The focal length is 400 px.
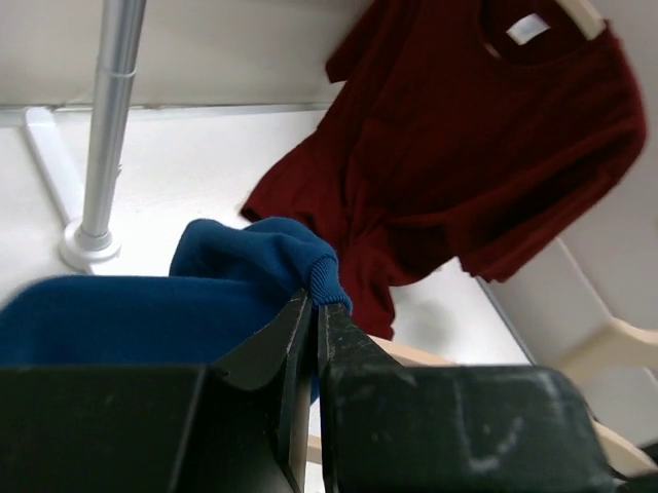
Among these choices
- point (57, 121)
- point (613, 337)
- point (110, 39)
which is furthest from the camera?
point (57, 121)

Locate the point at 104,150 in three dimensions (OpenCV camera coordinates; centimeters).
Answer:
(-18.0, -8.1, 31.6)

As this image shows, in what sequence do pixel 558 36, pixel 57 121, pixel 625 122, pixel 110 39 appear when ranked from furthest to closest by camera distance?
pixel 57 121
pixel 558 36
pixel 625 122
pixel 110 39

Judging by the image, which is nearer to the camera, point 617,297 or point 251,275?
point 251,275

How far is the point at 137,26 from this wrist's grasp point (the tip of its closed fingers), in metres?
0.21

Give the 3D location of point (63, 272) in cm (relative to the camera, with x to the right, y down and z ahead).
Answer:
(-28.5, 2.2, 42.2)

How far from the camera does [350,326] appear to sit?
0.10 m

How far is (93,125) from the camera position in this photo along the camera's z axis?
0.984 feet

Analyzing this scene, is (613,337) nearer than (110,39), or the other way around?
(613,337)

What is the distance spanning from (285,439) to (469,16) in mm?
590

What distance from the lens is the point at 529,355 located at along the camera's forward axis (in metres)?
0.75

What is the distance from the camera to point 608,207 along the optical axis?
24.60 inches

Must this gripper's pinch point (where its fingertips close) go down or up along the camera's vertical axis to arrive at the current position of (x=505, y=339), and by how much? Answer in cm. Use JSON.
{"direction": "down", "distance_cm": 14.1}

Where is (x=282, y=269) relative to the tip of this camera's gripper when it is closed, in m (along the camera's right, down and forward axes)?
(-0.013, -0.010, 0.003)

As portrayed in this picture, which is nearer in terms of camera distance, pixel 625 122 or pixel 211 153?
pixel 625 122

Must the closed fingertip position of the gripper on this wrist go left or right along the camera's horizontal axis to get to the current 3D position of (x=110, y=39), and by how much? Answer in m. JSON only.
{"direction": "left", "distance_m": 0.130}

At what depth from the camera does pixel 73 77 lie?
506mm

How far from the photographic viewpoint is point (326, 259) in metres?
0.14

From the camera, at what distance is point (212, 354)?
0.17 m

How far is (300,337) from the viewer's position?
0.324 feet

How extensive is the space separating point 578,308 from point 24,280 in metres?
0.80

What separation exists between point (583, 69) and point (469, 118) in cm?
14.3

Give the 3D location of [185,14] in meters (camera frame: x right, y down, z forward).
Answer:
(-0.189, -0.307, 0.514)

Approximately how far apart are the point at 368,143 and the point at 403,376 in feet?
2.16

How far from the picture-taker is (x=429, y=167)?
60.0 centimetres

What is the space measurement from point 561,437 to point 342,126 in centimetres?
70.8

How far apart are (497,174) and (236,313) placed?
1.472 ft
